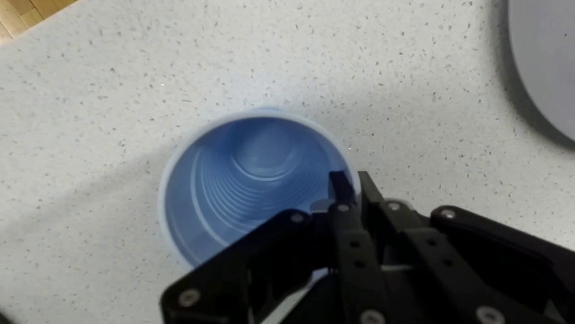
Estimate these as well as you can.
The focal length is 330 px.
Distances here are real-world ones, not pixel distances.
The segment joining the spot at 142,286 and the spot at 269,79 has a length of 21.8cm.
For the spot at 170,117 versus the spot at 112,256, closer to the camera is the spot at 170,117.
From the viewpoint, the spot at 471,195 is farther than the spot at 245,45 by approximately 4.7cm.
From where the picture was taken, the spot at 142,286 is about 30.2cm away.
